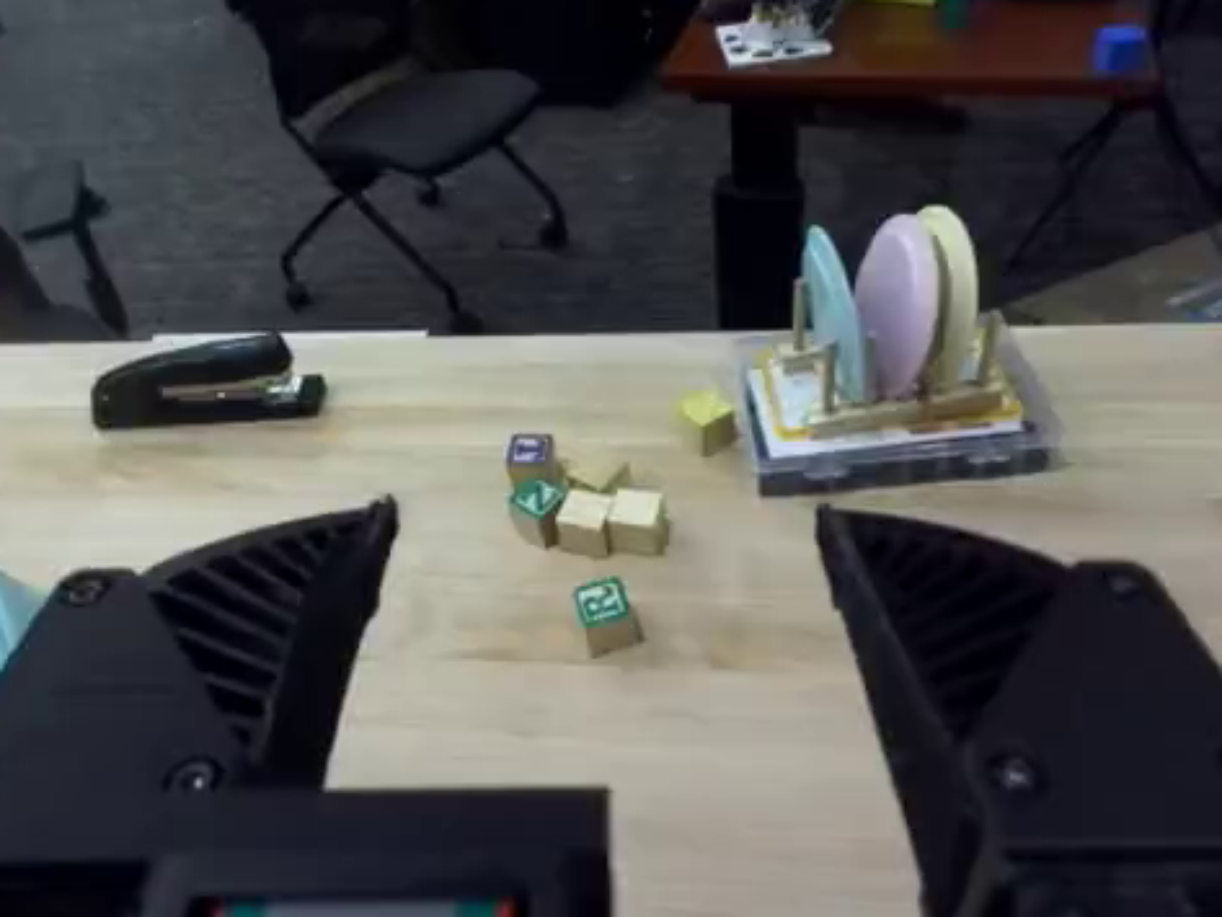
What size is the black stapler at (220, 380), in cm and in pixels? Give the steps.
Physical size ≈ 15.9 cm
Endpoints: (94, 391), (297, 374)
Size in the image = √((297 - 94)² + (391 - 374)²) = 204 px
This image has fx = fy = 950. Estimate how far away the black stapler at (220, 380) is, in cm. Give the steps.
Distance = focal length × physical size / size in the image = 950 × 15.9 / 204 = 74.0 cm
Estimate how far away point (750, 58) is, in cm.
143.0
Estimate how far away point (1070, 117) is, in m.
2.743
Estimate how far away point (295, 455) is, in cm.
71.3
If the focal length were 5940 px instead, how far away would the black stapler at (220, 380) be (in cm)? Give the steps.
Distance = focal length × physical size / size in the image = 5940 × 15.9 / 204 = 463.0 cm
